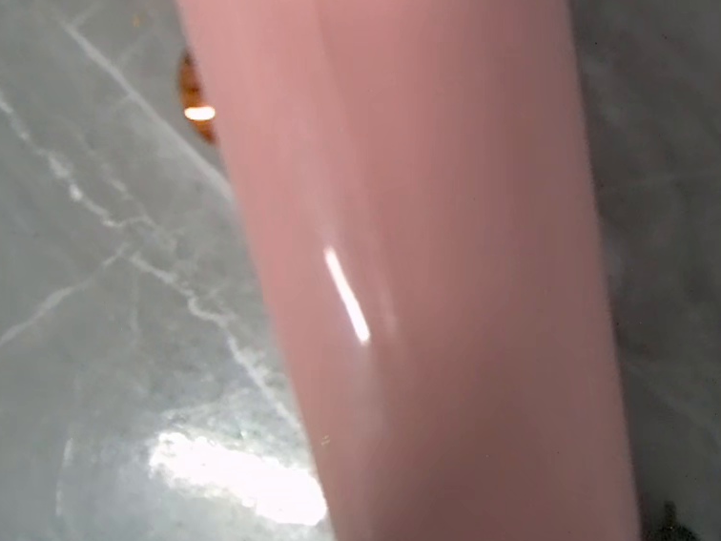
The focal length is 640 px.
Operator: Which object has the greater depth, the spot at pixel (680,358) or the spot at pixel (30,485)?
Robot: spot at pixel (30,485)
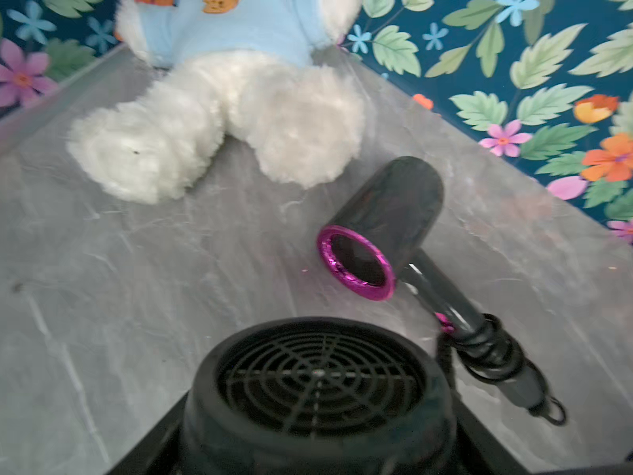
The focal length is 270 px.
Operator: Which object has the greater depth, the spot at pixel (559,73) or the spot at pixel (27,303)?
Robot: spot at pixel (559,73)
